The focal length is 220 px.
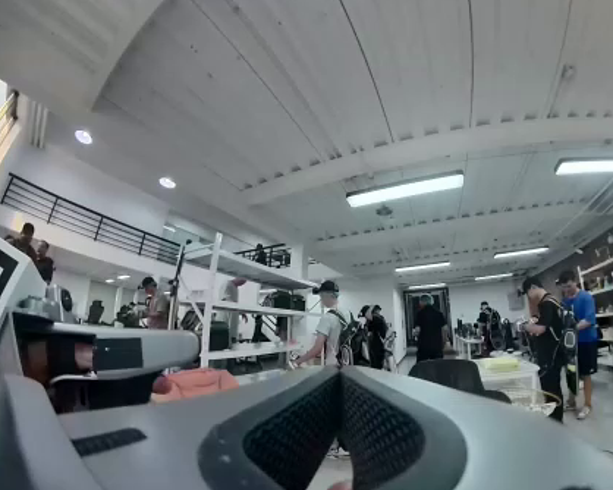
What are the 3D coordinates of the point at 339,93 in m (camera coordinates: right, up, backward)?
(0.228, 1.203, -1.556)

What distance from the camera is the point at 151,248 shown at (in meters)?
7.30

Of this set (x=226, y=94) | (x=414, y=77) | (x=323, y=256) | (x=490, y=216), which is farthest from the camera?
(x=323, y=256)

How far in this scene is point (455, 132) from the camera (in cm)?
163.4

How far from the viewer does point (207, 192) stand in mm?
2837

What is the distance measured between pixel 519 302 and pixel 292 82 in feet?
24.08

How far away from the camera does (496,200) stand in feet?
8.27

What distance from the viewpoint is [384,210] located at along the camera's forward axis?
2418mm

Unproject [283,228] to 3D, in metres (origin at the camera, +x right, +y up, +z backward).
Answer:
(-0.392, 0.292, -3.821)

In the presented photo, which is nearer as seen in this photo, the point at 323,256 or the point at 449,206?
the point at 449,206

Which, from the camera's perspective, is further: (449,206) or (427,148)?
(449,206)

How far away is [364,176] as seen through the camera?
8.231 ft

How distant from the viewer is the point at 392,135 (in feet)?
6.18

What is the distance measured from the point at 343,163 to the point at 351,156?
0.347 ft

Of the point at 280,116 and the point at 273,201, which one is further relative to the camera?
the point at 273,201

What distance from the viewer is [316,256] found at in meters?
4.87

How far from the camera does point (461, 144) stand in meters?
1.60

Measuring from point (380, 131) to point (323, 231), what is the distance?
2340 millimetres

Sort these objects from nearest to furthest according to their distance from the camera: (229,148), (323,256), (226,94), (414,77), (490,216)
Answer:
(414,77) → (226,94) → (229,148) → (490,216) → (323,256)

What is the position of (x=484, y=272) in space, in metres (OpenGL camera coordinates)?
(4.915, -0.712, -4.928)

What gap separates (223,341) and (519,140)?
321.7cm

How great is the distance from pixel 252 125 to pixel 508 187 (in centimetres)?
319.8

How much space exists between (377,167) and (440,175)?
608mm
